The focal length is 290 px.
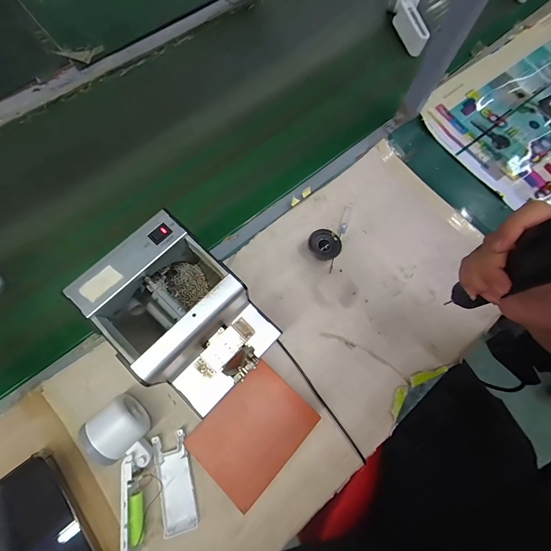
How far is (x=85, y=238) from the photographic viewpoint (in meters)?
0.693

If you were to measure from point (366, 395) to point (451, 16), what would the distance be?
542mm

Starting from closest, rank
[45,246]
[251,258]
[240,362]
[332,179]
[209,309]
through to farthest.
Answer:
[209,309]
[240,362]
[251,258]
[332,179]
[45,246]

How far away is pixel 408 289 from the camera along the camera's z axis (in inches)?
17.44

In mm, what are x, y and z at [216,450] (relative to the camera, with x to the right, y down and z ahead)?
(-68, 202, 336)

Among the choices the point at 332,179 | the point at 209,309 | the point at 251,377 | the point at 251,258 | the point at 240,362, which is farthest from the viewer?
the point at 332,179

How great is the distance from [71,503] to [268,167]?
61.6 centimetres

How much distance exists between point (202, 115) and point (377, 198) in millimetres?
435

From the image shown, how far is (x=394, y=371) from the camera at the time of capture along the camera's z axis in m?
0.402

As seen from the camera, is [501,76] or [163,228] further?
[501,76]

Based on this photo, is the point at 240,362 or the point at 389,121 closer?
the point at 240,362

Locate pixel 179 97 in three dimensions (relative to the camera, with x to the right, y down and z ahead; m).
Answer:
(-0.211, -0.392, 0.634)

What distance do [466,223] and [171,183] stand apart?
0.634 m

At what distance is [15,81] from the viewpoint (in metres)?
0.731

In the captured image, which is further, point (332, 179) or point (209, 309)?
point (332, 179)

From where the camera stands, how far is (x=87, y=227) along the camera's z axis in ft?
2.261

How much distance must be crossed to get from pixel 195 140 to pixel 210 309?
538 millimetres

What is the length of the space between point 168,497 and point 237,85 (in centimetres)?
70.2

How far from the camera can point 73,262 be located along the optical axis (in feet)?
2.257

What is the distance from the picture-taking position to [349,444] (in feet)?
1.227

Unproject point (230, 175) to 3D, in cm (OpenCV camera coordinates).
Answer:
(-8.0, -17.8, 51.6)

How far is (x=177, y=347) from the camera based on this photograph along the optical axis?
0.266m

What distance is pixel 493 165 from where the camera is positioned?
0.521 meters
